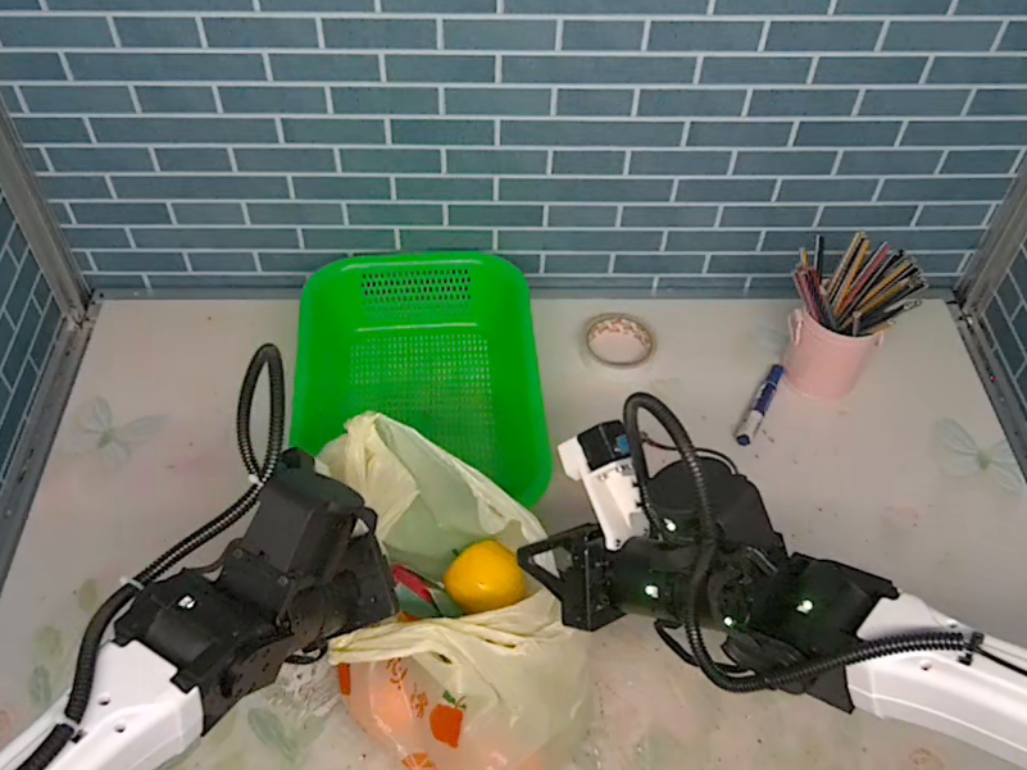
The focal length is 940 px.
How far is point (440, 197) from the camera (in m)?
1.155
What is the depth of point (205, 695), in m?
0.531
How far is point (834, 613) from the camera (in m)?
0.584
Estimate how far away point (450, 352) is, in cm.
116.6
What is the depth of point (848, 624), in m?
0.570
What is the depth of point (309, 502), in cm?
59.0
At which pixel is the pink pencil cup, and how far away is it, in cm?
(825, 367), 109.9 cm
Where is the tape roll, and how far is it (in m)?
(618, 342), 1.181 m
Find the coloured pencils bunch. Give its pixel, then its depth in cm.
(868, 285), 106.3 cm
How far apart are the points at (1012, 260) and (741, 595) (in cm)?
83.8
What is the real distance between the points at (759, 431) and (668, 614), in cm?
47.6
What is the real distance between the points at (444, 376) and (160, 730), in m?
0.678
